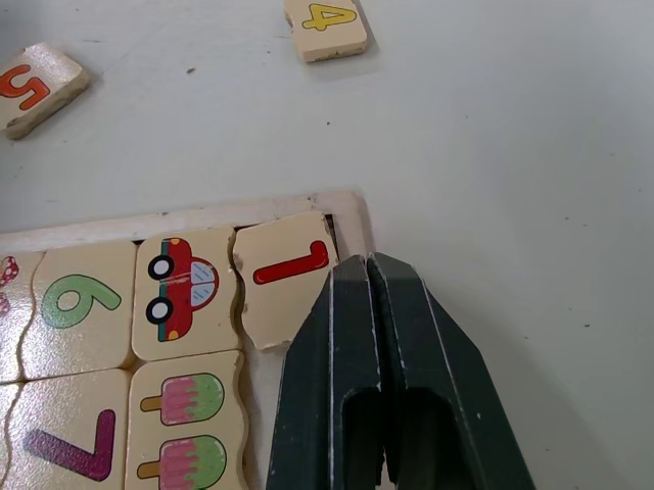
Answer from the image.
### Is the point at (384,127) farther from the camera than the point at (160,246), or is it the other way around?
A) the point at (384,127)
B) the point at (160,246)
A

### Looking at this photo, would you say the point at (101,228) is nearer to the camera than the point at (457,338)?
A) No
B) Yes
A

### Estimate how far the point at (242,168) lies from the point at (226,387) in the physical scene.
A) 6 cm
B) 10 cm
A

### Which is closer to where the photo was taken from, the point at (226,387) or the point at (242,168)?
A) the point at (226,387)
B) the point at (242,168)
A

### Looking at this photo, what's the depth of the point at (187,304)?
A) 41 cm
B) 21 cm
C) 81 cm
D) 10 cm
D

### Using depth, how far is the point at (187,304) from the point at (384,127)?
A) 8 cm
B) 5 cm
A

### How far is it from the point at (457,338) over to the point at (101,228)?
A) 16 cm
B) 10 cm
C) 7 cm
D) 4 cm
B

